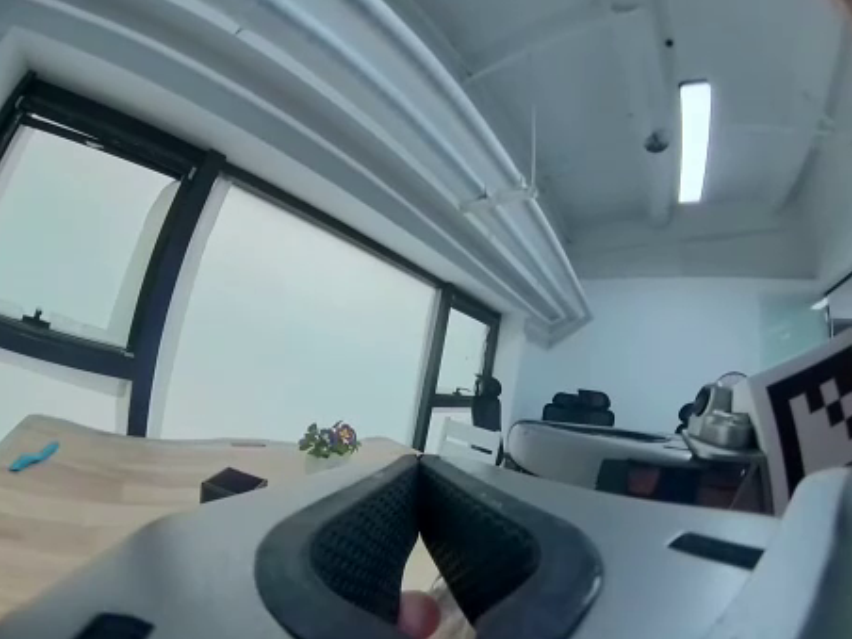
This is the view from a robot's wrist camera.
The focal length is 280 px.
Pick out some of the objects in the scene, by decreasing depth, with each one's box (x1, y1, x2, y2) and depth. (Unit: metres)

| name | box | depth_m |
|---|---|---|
| black office chair | [541, 390, 614, 428] | 2.209 |
| black office chair | [471, 375, 501, 432] | 1.854 |
| potted flower plant | [298, 422, 360, 469] | 0.738 |

